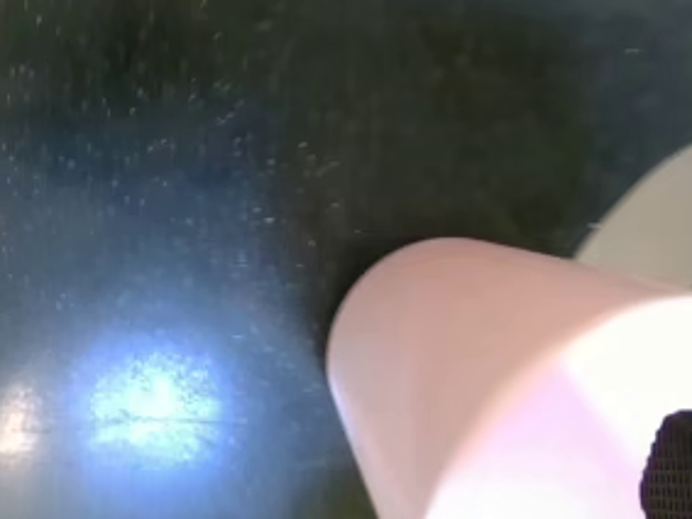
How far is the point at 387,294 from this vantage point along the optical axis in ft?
0.576

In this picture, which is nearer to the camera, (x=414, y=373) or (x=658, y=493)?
(x=658, y=493)

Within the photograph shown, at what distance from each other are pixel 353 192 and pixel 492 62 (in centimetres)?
4.7

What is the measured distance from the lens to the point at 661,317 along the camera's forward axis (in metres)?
0.123

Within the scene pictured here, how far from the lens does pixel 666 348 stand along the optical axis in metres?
0.124

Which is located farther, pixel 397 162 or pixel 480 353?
pixel 397 162

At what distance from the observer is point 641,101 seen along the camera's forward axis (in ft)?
0.708

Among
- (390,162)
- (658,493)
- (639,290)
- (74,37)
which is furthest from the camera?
(390,162)

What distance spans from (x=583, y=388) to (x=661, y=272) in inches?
4.77

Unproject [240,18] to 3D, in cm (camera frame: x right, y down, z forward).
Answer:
(-2.4, -5.4, 17.3)

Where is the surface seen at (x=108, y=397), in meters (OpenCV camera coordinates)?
(-0.055, 0.032, 0.181)

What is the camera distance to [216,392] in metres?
0.191

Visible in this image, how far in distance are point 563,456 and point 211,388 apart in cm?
9.2

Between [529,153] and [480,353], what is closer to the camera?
[480,353]

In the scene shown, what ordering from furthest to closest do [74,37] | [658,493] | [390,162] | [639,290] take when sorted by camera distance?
[390,162] > [74,37] > [639,290] > [658,493]

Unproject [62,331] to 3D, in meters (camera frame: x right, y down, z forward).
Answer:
(-0.064, 0.017, 0.174)

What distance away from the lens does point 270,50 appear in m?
0.177

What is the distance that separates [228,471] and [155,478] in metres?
0.018

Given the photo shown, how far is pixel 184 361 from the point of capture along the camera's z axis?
0.186 meters

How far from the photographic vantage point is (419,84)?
192 millimetres

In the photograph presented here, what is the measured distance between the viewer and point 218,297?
7.31 inches

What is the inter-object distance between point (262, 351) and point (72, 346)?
1.79 inches
